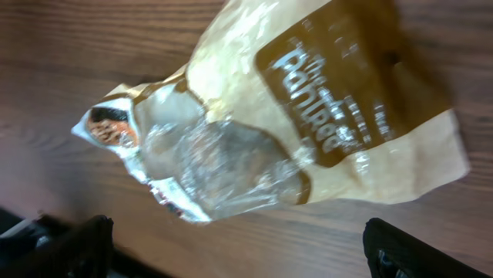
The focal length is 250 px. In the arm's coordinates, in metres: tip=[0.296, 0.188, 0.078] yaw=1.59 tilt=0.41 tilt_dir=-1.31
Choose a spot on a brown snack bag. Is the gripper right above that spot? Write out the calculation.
Brown snack bag: at (308, 131)
Spot straight below the gripper: (283, 156)
Gap right in the image ≈ 0.011 m
Gap up in the image ≈ 0.018 m
Image right, in the arm's axes = (cos(yaw), sin(yaw)) = (cos(1.59), sin(1.59)) = (-0.019, 1.000)
Image up, in the arm's axes = (-sin(yaw), cos(yaw)) = (-1.000, -0.019)
Move = gap right × image right + gap up × image up = 0.011 × (-0.019, 1.000) + 0.018 × (-1.000, -0.019) = (-0.018, 0.011) m
Goal = tip + move = (0.296, 0.188) + (-0.018, 0.011) = (0.278, 0.199) m
Length of the move = √((-0.018)² + 0.011²) = 0.021 m
Lined up (within 0.02 m)? 0.021 ≥ 0.02, so no
